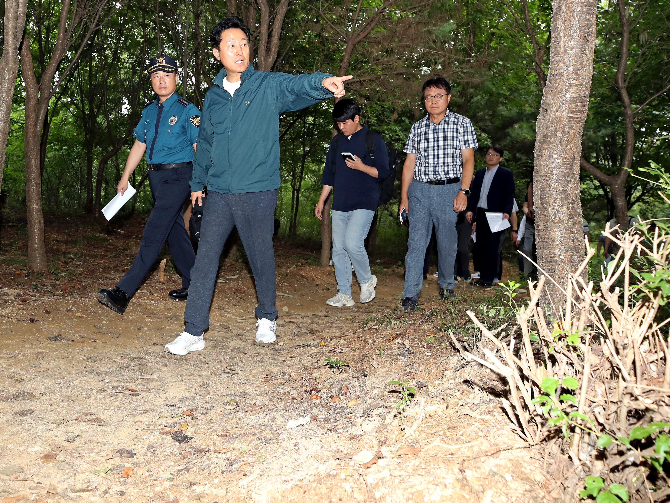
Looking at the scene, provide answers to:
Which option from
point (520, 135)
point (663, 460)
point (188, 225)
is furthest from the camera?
point (520, 135)

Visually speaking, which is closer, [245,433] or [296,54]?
[245,433]

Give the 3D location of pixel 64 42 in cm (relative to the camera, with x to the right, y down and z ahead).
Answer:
(-313, -242, 634)

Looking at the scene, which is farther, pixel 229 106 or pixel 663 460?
pixel 229 106

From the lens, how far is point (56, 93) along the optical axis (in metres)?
14.6

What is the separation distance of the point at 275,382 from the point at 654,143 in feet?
37.2

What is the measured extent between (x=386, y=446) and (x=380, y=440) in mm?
82

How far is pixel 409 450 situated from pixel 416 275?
3.02m

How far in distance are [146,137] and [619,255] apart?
4638mm

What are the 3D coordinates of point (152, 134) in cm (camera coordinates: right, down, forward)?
(-181, -115, 540)

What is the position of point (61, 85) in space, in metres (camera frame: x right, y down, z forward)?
(-7.23, -4.39, 14.47)

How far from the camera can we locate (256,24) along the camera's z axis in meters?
8.39

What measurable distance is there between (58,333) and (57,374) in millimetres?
939

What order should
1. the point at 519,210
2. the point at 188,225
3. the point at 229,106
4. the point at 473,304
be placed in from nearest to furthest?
the point at 229,106 → the point at 473,304 → the point at 188,225 → the point at 519,210

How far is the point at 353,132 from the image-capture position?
6317 millimetres

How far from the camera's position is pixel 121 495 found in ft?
7.64

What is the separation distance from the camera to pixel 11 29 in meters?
5.16

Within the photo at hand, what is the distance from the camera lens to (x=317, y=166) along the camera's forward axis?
2094cm

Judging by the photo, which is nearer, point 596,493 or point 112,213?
point 596,493

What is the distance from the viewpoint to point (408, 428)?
8.46 feet

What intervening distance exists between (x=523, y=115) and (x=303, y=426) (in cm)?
1321

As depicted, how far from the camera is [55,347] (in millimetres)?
4187

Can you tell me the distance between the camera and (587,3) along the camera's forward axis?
303 centimetres
